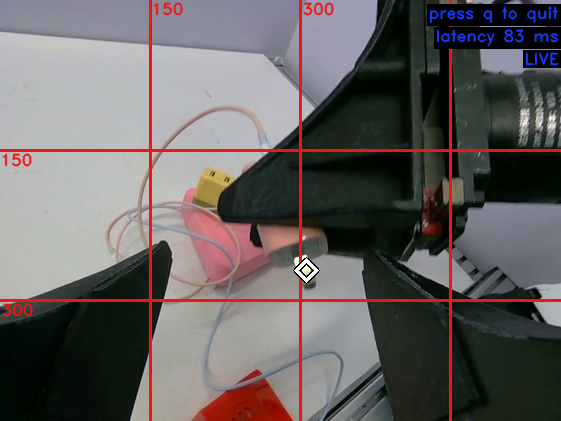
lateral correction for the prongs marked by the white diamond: Right
